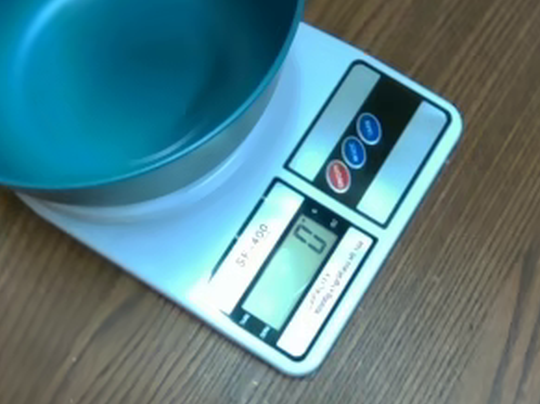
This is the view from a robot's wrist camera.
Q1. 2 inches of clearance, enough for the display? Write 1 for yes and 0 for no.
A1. 1

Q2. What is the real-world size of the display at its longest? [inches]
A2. 2.0

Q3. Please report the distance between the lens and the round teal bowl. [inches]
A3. 11.4

